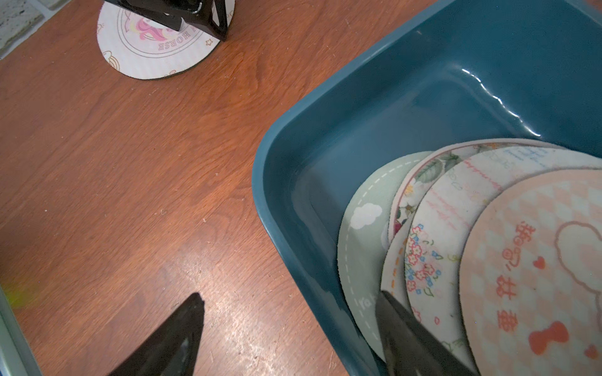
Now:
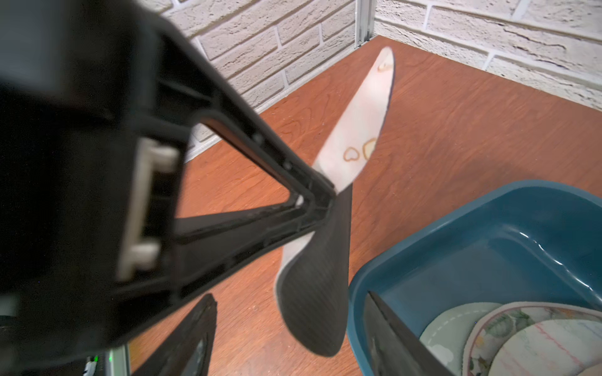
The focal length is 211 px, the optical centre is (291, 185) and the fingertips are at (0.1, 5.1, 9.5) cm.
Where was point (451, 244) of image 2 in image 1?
[384, 96]
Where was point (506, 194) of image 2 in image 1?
[448, 6]
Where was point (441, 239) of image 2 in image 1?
[372, 91]
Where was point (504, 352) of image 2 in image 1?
[431, 193]
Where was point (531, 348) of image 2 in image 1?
[457, 183]
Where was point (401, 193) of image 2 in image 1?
[336, 44]
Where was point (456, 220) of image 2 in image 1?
[388, 51]
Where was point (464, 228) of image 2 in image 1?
[399, 74]
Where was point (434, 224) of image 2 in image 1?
[360, 56]
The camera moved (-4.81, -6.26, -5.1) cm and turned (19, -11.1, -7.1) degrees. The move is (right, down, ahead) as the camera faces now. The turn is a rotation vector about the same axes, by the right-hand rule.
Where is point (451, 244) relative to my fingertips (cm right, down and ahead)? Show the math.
In image 1: (384, 96)
Lens distortion: small, but non-square pixels can throw off triangulation
Depth ~ 24.5 cm
Right of the camera ~ 18.6 cm
Down from the camera ~ 6.4 cm
From the fingertips = (right, down, depth) - fingertips = (18.6, 6.4, 24.5) - (0.1, 5.1, 9.5) = (18.5, 1.3, 15.0) cm
Is that point where the fingertips would close? no
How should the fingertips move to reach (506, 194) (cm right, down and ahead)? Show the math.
In image 1: (448, 6)
Lens distortion: small, but non-square pixels can throw off triangulation
Depth ~ 21.0 cm
Right of the camera = (x - centre x) * depth / focal length = (506 - 291) * 21.0 / 211 = 21.4 cm
Down from the camera = (y - centre y) * depth / focal length = (194 - 185) * 21.0 / 211 = 0.9 cm
From the fingertips = (right, down, depth) - fingertips = (21.4, 0.9, 21.0) - (0.1, 5.1, 9.5) = (21.3, -4.2, 11.5) cm
Is that point where the fingertips would close? no
